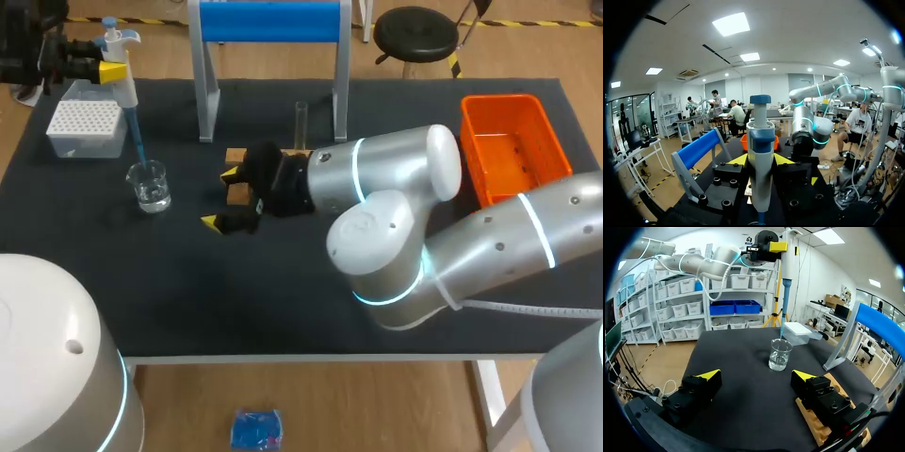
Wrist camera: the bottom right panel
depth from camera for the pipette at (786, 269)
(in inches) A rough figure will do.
7 in.
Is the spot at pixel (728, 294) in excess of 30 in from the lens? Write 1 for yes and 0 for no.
1
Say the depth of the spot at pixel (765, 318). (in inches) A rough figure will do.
87 in.
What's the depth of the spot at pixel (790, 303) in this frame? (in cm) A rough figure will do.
231 cm.
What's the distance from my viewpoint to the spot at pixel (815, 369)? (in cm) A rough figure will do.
29 cm.
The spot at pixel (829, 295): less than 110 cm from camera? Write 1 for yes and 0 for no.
0
